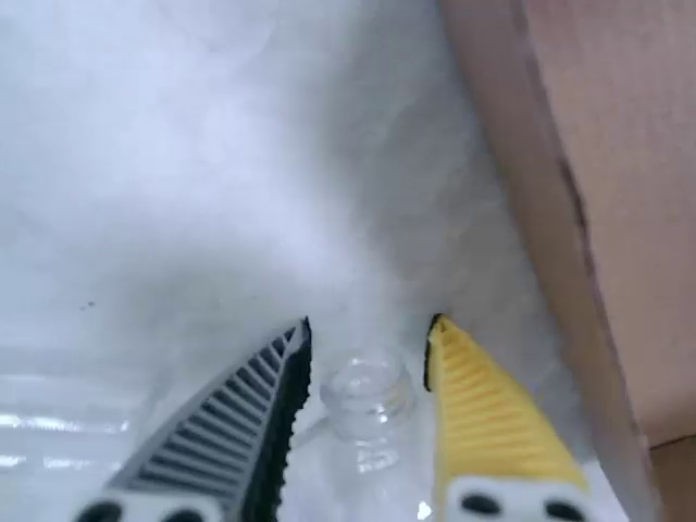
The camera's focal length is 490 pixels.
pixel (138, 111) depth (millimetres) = 101
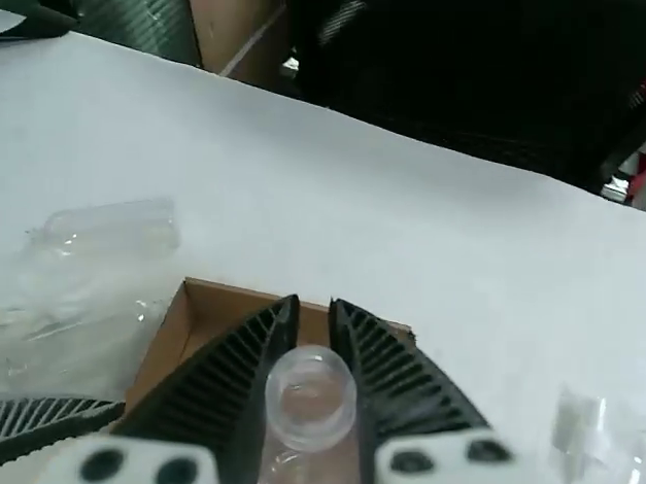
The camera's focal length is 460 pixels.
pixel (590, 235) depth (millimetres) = 430
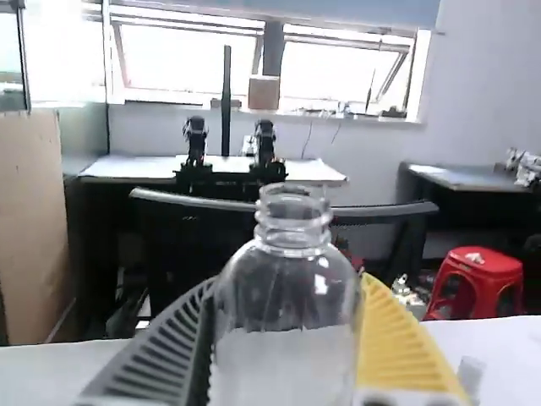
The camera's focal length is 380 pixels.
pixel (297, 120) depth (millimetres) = 2521
